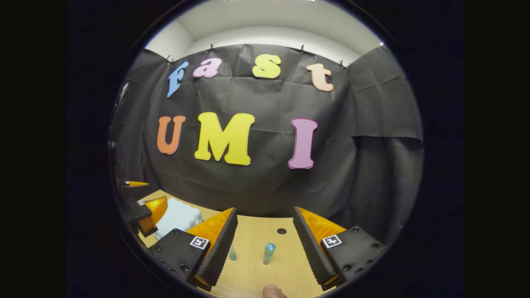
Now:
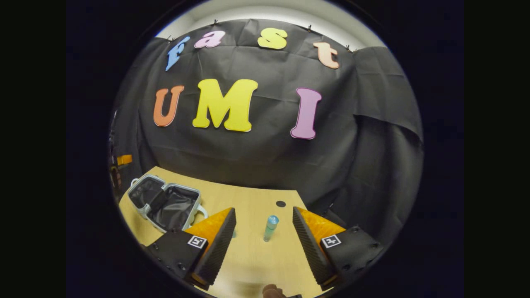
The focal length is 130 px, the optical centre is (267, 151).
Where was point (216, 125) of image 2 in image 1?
[217, 158]
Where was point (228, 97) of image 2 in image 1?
[227, 131]
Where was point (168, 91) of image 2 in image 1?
[170, 120]
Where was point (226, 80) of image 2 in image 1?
[224, 114]
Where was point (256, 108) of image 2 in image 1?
[255, 141]
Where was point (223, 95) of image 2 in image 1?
[222, 129]
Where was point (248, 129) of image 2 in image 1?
[247, 162]
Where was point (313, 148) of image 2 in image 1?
[313, 175]
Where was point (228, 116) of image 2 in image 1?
[228, 150]
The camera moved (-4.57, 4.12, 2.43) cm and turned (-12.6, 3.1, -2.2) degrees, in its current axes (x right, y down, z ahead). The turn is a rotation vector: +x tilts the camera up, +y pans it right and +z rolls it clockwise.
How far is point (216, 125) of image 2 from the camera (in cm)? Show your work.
Same point in image 1: (217, 158)
Lens distortion: too large to triangulate
Depth ~ 67.6 cm
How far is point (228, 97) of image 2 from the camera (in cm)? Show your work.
Same point in image 1: (227, 131)
Lens distortion: too large to triangulate
Depth ~ 63.8 cm
